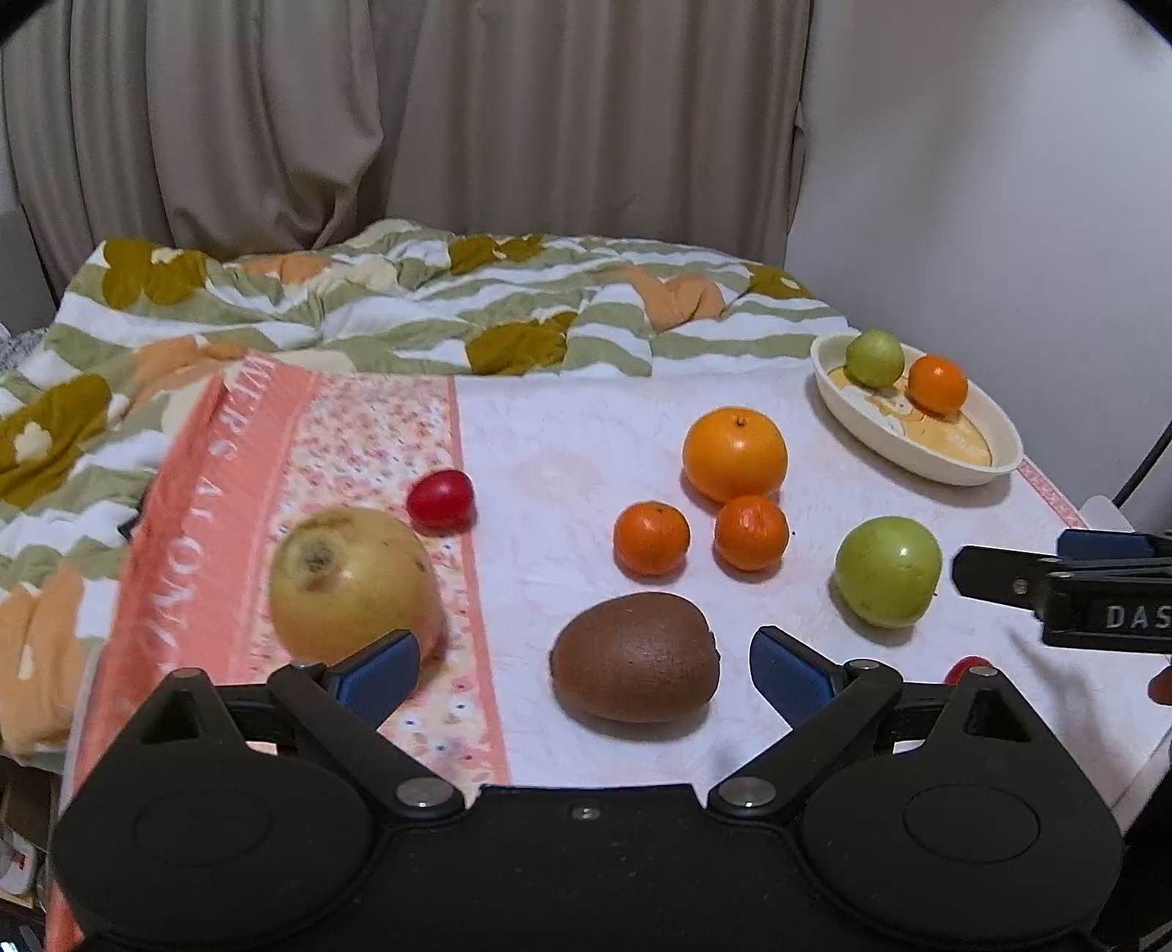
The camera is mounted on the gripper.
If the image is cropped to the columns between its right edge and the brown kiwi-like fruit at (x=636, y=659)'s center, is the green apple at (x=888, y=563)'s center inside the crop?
Yes.
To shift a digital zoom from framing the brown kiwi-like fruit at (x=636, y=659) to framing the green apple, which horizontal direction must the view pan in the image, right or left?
Right.
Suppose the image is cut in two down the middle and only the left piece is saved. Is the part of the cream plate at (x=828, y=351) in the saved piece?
No.
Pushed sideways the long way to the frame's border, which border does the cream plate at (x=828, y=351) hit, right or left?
Left.
